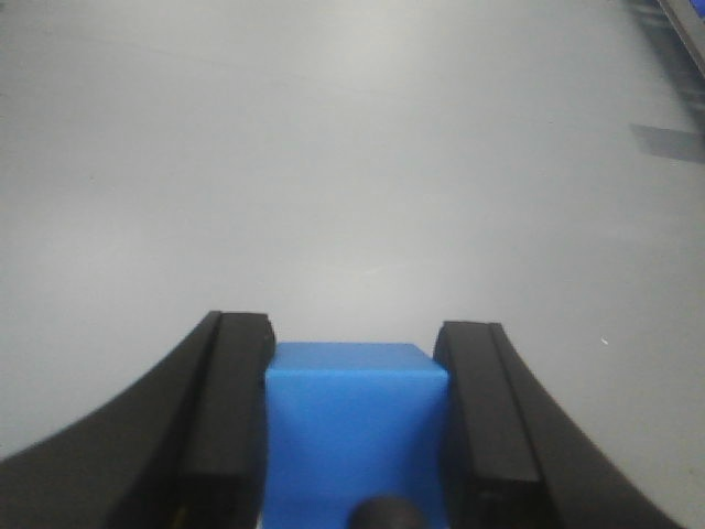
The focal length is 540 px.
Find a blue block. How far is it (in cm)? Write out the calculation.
Location: (356, 410)
Edges: (355, 504), (356, 343)
Size in pixels = √((356 - 355)² + (504 - 343)²) = 161 px
Real size ≈ 3.1 cm
Depth = focal length · real size / size in pixels = 540 · 3.1 / 161 = 10.4 cm
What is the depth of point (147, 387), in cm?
8.4
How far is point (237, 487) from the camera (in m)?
0.071
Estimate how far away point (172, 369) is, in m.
0.089
